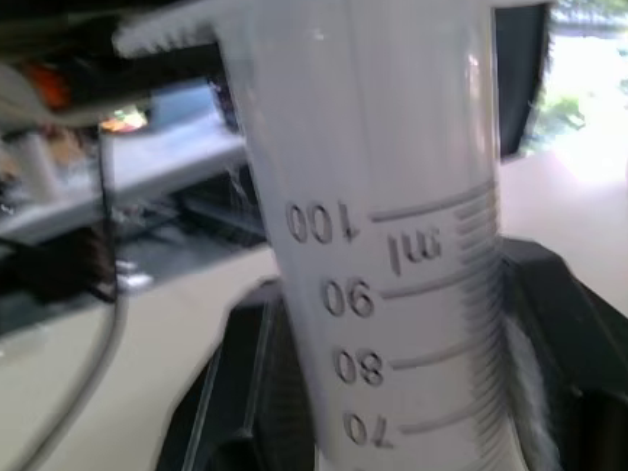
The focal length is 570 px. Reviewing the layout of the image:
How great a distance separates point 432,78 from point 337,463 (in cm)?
5.7

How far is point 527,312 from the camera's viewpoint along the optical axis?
0.236ft

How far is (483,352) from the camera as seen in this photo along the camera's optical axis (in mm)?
80

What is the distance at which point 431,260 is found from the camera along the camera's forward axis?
72 millimetres

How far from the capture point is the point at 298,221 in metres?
0.074

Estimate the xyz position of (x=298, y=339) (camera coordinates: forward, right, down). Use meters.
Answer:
(0.082, -0.002, 0.015)

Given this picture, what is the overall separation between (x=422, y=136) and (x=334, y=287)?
0.022 metres

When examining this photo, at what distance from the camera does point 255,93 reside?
7.1 cm

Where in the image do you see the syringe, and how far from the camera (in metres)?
(382, 265), 0.072 metres

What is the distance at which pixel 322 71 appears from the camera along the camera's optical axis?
6.6cm

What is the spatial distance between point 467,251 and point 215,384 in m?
0.036

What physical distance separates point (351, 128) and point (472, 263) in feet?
0.079

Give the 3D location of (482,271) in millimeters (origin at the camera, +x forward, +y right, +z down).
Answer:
(76, 23, 5)

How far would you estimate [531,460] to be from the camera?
74 millimetres

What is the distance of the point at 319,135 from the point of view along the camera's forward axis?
0.069 meters
